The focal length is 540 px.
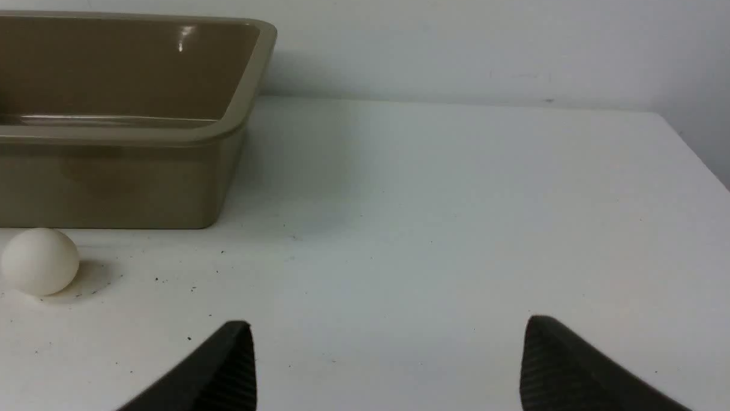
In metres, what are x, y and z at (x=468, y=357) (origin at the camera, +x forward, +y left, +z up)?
(0.299, -0.057, -0.085)

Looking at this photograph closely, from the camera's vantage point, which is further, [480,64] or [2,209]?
[480,64]

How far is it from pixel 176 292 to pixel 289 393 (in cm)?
10.6

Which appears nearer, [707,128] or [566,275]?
[566,275]

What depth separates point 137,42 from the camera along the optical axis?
0.489 metres

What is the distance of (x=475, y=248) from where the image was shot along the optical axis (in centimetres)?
38.2

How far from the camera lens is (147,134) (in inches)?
12.55

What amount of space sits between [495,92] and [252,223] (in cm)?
31.0

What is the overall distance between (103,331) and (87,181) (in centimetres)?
9.7

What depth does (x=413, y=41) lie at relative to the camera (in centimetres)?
54.5

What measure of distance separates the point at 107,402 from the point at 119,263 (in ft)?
0.364

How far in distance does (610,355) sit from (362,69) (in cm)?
37.1

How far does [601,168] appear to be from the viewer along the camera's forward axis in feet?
1.574

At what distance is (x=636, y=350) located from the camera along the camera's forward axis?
308mm

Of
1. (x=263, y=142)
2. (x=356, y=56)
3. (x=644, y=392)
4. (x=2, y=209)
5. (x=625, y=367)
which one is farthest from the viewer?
(x=356, y=56)

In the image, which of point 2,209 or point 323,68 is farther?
point 323,68

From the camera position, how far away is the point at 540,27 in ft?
1.755

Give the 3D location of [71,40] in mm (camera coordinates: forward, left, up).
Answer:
(480, 254, 143)

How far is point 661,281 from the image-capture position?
36.0cm

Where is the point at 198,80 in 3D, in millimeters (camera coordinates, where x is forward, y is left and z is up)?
(513, 154, 117)

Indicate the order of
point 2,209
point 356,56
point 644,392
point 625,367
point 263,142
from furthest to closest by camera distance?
point 356,56 > point 263,142 > point 2,209 > point 625,367 > point 644,392

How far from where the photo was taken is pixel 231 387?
0.099 m

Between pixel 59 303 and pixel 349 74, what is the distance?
351mm
